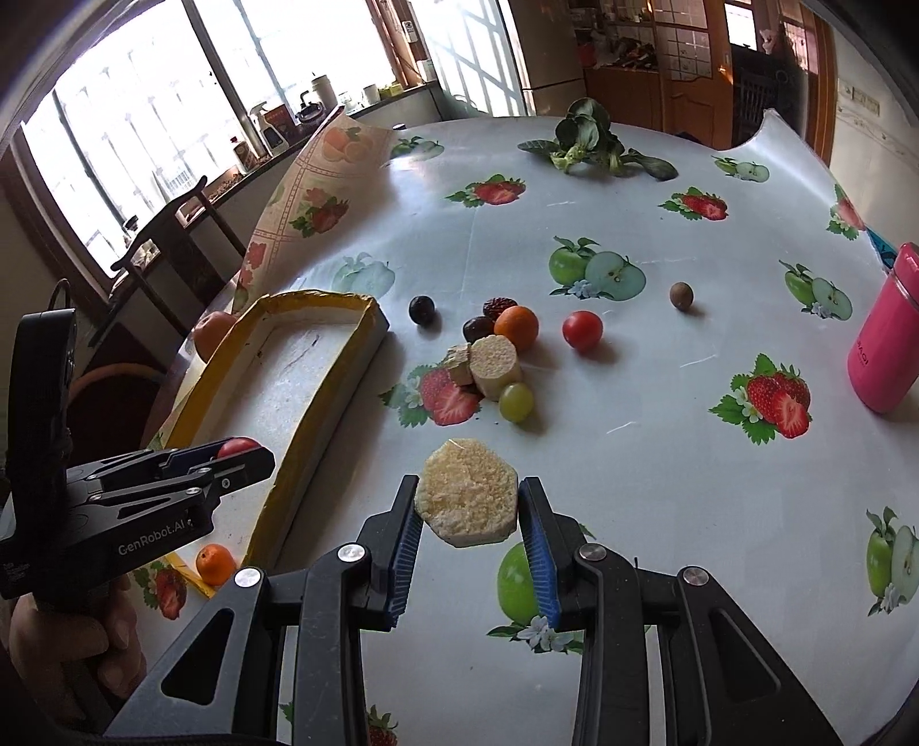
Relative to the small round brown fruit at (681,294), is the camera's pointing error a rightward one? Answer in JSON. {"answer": "no"}
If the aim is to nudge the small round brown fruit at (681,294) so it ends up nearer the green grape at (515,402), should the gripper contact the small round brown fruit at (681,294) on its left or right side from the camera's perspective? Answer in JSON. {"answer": "right"}
